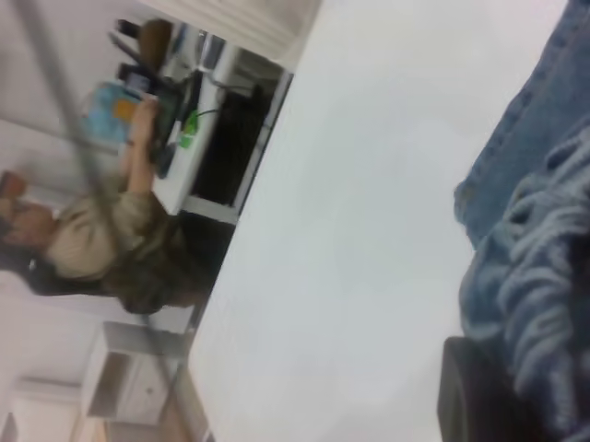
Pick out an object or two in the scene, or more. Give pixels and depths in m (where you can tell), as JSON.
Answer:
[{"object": "person", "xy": [102, 230], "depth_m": 1.913}, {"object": "ruched waistband", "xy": [545, 276]}]

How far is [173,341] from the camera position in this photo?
3265mm

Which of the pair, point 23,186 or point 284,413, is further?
point 23,186

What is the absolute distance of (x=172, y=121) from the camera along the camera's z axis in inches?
74.58

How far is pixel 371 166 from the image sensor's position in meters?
0.54

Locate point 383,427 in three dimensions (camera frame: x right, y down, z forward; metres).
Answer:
(0.070, 0.152, 0.425)

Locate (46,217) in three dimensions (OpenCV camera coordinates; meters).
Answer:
(-0.879, -0.031, 2.041)

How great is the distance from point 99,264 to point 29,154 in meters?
1.31

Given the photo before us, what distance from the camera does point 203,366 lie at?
0.77 m

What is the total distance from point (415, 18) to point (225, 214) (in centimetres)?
117.1

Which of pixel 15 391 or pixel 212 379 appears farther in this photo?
pixel 15 391

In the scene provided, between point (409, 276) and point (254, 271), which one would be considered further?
point (254, 271)

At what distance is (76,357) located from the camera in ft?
10.99

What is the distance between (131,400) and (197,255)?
1.69 metres

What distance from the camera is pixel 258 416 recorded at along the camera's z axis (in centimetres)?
59.4

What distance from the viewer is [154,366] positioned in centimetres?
323.0

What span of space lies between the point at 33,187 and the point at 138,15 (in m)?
1.06

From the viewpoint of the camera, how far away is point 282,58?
0.90 m
